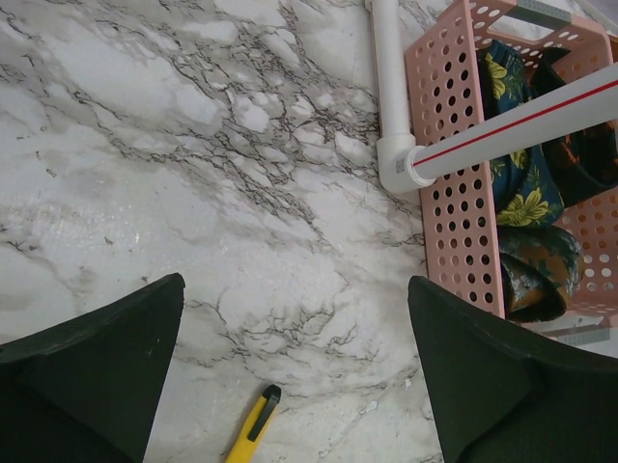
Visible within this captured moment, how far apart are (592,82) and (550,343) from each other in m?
0.16

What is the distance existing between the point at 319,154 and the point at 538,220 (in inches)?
7.74

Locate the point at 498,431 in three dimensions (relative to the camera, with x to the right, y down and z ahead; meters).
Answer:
(0.039, 0.041, 0.078)

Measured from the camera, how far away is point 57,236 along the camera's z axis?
23.3cm

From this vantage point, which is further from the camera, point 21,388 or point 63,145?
point 63,145

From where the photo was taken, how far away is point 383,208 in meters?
0.34

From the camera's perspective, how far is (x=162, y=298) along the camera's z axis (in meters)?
0.13

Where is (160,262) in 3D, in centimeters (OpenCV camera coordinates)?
(-10.3, 1.8, 25.8)

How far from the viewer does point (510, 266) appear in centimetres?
31.1

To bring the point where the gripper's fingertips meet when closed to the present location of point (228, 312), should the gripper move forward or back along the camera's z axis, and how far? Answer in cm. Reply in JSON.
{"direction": "forward", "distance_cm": 12.5}

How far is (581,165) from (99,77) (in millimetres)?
413

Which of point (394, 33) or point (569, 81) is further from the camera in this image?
point (569, 81)

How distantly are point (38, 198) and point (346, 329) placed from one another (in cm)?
23.7

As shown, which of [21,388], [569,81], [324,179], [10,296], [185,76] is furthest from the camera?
[569,81]

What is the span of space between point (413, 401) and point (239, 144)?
268 millimetres

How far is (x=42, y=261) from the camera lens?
0.750ft

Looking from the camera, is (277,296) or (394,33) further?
(394,33)

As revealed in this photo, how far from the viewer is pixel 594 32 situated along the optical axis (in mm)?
374

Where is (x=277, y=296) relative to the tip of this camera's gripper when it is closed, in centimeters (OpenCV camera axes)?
(-2.0, 2.8, 14.3)

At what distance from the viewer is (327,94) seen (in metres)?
0.33

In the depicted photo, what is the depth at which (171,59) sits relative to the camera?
27.4 centimetres

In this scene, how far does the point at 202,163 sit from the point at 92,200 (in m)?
0.08

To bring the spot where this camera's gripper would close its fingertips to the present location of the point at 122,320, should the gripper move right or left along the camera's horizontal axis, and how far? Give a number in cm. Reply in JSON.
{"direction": "left", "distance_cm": 4.4}

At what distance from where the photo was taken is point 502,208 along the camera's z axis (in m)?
0.31

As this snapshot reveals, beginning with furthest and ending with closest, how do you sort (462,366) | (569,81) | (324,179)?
(569,81) > (324,179) > (462,366)

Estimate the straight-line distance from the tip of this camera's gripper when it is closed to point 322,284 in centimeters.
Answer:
16.2

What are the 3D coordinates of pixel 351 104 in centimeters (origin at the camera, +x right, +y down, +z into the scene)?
(3.6, -11.8, 33.8)
